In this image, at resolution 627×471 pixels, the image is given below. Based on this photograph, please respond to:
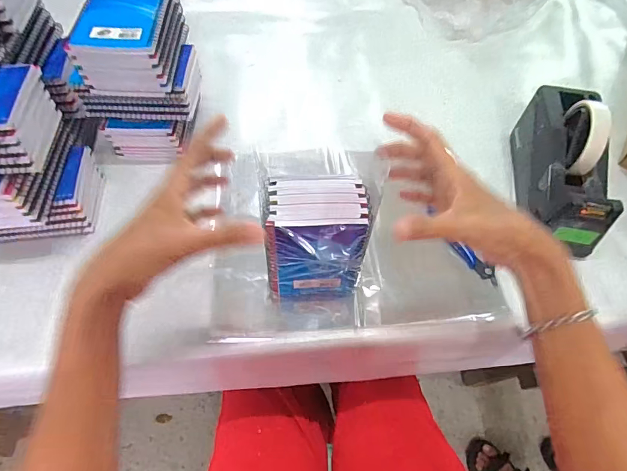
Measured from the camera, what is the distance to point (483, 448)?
3.480 feet

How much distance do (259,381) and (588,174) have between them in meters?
0.45

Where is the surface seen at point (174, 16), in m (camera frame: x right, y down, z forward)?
(-0.160, -0.252, 0.464)

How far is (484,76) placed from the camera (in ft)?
2.11

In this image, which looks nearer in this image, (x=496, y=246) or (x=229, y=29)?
(x=496, y=246)

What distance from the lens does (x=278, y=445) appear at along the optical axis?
0.55 metres

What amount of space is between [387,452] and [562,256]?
1.268 feet

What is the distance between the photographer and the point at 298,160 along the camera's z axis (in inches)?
21.37

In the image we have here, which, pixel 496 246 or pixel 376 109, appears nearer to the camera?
pixel 496 246

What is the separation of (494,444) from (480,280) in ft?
2.74

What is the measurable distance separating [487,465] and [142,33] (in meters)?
1.19

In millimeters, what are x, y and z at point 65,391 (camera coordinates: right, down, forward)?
(-166, 105, 269)

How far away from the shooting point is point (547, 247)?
0.31m

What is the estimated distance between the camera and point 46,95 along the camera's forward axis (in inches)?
15.75

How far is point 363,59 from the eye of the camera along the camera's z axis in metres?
0.68

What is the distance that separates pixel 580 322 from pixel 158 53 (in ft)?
1.50

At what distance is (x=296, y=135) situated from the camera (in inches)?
24.20

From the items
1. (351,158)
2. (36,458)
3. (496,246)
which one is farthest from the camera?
(351,158)

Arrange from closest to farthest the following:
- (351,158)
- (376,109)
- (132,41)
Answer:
(132,41)
(351,158)
(376,109)

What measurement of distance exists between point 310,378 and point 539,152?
0.39 metres

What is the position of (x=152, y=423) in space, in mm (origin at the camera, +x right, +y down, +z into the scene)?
(-427, 499, 1072)

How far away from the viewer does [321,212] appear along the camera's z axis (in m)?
0.36

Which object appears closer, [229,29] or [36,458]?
[36,458]
